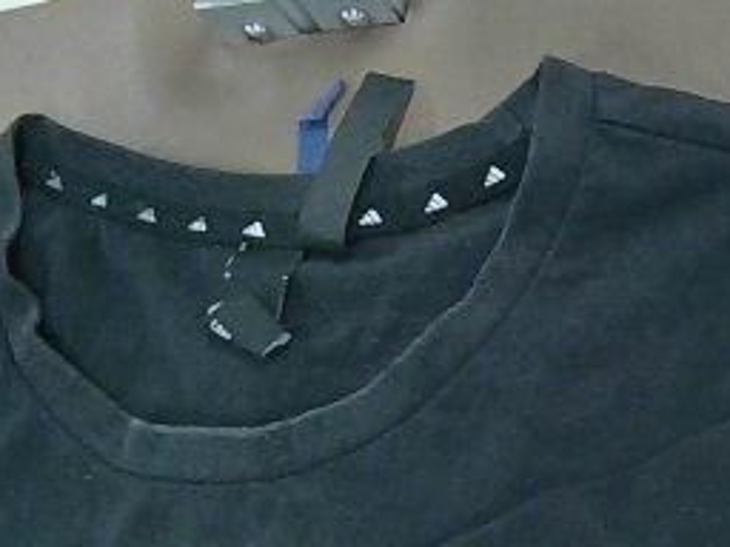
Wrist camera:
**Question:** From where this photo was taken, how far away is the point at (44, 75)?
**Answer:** Approximately 47.2cm.

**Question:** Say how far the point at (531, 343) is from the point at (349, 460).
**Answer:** Approximately 6.0cm.

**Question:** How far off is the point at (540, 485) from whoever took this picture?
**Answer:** Approximately 33.6cm.

